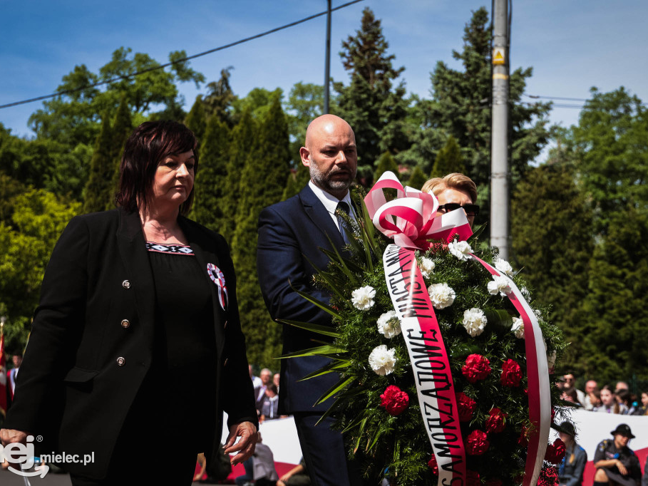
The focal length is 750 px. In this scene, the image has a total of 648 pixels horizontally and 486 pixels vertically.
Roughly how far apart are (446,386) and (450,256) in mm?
536

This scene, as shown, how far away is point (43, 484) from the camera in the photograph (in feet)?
36.5

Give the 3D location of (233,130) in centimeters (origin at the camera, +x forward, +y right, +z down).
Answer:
(2805, -338, -422)

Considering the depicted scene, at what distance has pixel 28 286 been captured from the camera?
121 ft

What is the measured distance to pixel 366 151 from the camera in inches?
1484

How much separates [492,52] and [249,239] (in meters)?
16.8

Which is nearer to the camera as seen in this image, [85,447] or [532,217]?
[85,447]

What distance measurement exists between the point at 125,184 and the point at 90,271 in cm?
41

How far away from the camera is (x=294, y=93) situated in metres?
54.5

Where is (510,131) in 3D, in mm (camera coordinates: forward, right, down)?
(9528, 2374, -1424)

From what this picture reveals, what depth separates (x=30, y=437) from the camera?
8.24ft

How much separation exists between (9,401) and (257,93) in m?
40.3

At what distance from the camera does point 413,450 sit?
2.63 metres

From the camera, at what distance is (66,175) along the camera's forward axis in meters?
48.4

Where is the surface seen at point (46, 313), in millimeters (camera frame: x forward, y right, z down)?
(2590, -951, 241)

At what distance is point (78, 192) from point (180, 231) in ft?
160

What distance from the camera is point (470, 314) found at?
2635 mm

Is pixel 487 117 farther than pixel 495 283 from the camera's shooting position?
Yes

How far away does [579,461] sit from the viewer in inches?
361

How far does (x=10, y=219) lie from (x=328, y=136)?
43.0 metres

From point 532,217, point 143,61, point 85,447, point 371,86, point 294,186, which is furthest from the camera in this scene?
point 143,61

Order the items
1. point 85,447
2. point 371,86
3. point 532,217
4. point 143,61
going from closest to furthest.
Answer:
point 85,447, point 532,217, point 371,86, point 143,61

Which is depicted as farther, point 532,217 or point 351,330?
point 532,217
